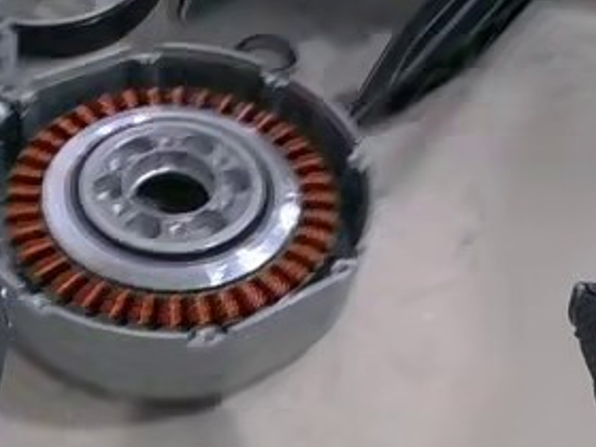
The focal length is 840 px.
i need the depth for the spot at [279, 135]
About 20.7 centimetres.
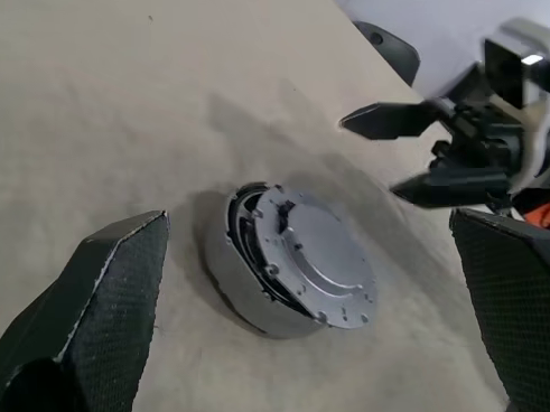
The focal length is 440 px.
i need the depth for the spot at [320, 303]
About 22.3 centimetres.
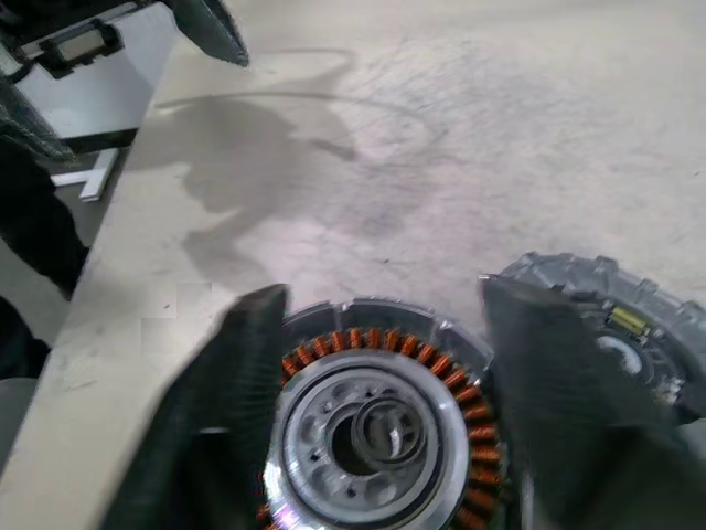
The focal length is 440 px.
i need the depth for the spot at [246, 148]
About 28.6 centimetres.
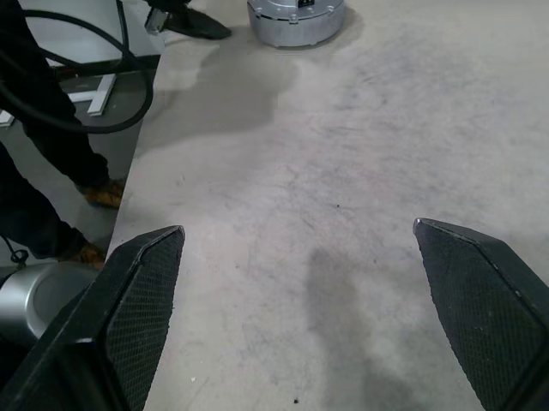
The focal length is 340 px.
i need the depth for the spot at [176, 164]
About 25.2 centimetres.
